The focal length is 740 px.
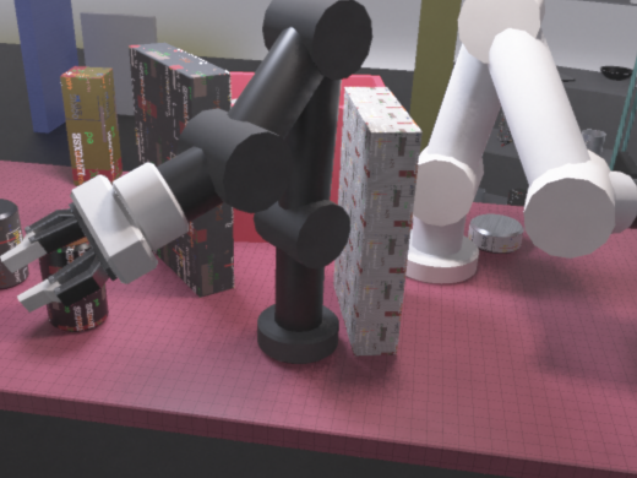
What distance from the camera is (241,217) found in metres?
1.168

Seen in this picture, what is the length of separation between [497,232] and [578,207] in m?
0.344

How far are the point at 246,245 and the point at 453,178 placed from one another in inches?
13.71

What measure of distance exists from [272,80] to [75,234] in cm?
23.7

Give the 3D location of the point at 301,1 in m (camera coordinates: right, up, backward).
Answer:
(-0.017, 0.233, -0.750)

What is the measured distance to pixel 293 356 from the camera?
88.2 cm

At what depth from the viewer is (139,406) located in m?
0.807

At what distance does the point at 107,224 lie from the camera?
2.174 ft

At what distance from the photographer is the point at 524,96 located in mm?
900

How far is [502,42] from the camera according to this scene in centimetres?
92.6

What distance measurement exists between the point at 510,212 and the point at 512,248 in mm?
170

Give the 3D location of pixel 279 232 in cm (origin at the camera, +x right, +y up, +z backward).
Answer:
(-4.3, 0.7, -83.2)

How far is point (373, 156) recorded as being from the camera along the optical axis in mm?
801

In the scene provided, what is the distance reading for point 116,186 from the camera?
2.191 ft

